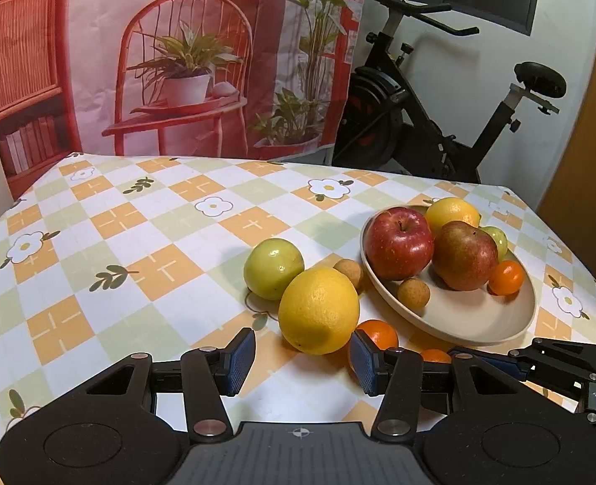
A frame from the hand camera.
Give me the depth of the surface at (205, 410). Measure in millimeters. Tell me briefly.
Seen from the camera, the surface at (205, 410) lies at a depth of 63 mm.
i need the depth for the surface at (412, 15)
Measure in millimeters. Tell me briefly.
The depth of the surface at (412, 15) is 1004 mm.
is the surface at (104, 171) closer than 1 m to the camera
yes
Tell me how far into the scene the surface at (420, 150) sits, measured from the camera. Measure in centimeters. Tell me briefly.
The surface at (420, 150) lies at roughly 119.2 cm from the camera.
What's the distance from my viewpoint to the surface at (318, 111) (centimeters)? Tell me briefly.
The range from the camera to the surface at (318, 111) is 115.5 cm.
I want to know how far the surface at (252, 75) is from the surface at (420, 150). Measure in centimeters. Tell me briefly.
The distance of the surface at (252, 75) from the surface at (420, 150) is about 73.6 cm.
